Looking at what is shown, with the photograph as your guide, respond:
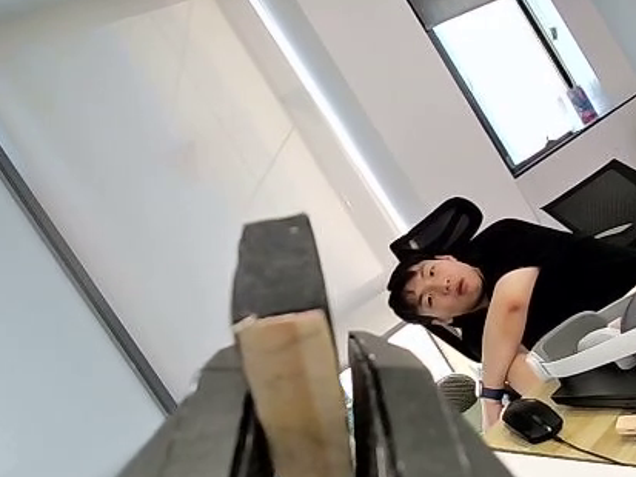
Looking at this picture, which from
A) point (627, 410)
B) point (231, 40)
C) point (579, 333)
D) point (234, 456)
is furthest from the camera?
point (231, 40)

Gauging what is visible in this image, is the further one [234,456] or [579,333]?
[579,333]

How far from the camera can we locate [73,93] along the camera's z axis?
1.595m

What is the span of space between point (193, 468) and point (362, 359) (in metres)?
0.036

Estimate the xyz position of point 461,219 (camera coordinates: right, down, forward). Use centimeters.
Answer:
(46.0, -5.8, 153.5)

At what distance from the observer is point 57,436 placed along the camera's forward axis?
4.051 ft

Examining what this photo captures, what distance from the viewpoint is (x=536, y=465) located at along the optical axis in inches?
21.09

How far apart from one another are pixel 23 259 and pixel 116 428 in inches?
21.93

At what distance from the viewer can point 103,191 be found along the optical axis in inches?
60.33

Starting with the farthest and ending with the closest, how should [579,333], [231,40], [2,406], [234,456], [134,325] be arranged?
1. [231,40]
2. [134,325]
3. [2,406]
4. [579,333]
5. [234,456]

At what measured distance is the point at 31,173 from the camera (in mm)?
1458

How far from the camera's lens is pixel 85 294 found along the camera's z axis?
54.11 inches

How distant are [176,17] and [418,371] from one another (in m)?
2.002

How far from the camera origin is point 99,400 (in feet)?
4.272

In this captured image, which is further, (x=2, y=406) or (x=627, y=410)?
(x=2, y=406)

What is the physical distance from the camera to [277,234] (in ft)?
0.295

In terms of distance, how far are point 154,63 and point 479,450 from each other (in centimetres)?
189.5

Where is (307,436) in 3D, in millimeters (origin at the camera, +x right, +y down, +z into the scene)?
(-2, 31, 70)

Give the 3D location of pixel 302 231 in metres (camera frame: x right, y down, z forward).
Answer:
(-0.003, -0.001, 0.091)

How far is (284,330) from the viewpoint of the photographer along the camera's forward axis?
67 millimetres

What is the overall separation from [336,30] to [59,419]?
1.570 meters

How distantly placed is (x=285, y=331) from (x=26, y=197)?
158.1cm
